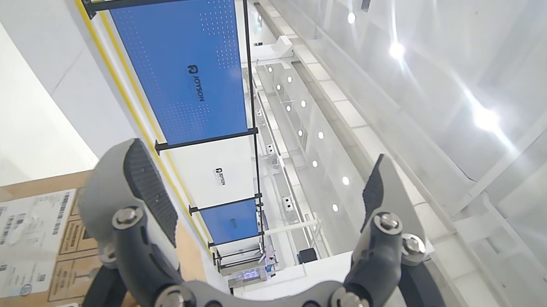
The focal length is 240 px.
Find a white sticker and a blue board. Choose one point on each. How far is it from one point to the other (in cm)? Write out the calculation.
White sticker: at (12, 255), depth ≈ 19.6 cm
Blue board: at (182, 47), depth ≈ 198.2 cm
Gap in the image plane ≈ 104.8 cm
Depth gap = 198.2 - 19.6 = 178.6 cm
Distance = sqrt(gap in the image plane^2 + depth gap^2) = sqrt(104.8^2 + 178.6^2) = 207.1 cm
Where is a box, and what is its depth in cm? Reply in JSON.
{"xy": [30, 265], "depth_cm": 19.0}
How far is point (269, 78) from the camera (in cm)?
1116.9
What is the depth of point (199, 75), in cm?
219.3
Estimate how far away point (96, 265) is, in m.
0.192
